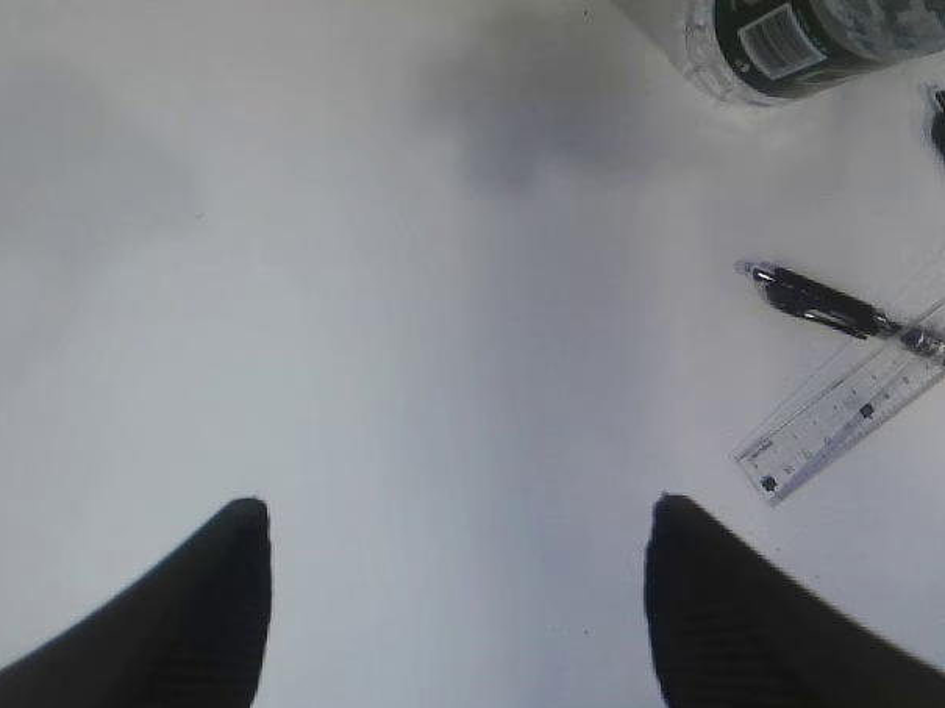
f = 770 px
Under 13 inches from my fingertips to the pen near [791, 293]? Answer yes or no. Yes.
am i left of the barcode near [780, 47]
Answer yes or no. Yes.
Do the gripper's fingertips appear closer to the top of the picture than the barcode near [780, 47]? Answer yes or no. No.
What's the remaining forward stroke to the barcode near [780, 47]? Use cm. Approximately 16.4 centimetres.
